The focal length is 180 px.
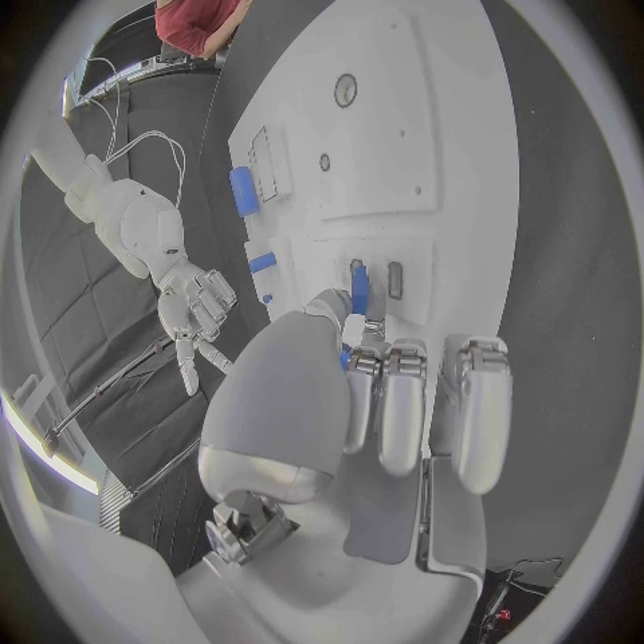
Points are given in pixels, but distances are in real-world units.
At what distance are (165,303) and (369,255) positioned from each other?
271 millimetres

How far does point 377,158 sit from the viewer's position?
10.2cm

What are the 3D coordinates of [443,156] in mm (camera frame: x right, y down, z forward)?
(70, -78, 77)

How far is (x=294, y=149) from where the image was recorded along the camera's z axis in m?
0.16

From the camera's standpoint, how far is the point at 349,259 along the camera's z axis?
0.510ft

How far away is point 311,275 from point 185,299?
0.19 meters

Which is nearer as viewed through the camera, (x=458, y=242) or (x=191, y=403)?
(x=458, y=242)

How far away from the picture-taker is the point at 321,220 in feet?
0.56

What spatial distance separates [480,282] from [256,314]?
46.7 cm

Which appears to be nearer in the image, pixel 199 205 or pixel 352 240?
pixel 352 240

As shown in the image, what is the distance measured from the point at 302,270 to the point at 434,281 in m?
0.16

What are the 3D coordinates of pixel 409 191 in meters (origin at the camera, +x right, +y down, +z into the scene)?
(0.054, -0.066, 0.096)

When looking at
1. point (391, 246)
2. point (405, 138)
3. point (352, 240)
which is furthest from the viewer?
point (352, 240)

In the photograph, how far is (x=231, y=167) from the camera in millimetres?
290

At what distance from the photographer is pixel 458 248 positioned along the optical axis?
3.64 inches

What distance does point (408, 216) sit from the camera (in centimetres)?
11.0

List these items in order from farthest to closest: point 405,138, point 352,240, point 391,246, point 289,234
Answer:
point 289,234
point 352,240
point 391,246
point 405,138

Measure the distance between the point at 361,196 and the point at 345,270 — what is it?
0.06m

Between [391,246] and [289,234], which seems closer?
[391,246]

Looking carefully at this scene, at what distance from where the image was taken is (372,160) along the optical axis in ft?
0.34

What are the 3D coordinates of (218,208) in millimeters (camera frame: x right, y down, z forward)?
(-308, -261, 435)

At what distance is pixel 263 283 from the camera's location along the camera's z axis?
0.31 metres
